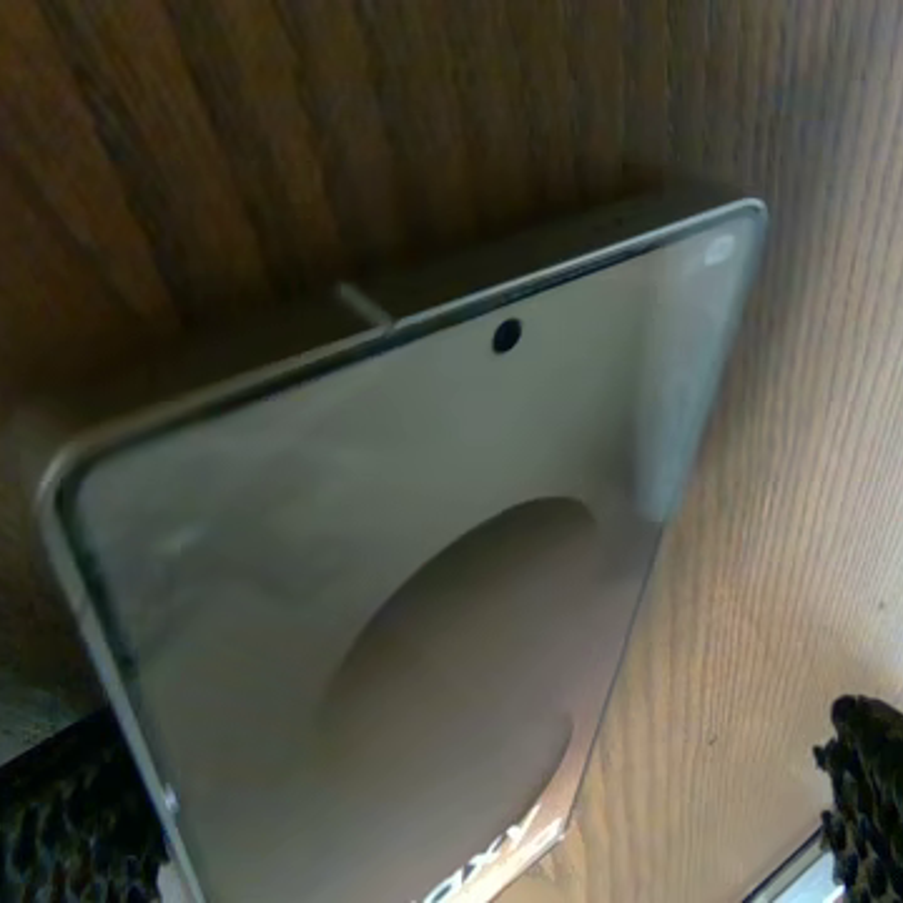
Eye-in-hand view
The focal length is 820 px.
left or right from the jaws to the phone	left
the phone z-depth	7.7 centimeters
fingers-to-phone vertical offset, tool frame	up: 3.4 centimeters
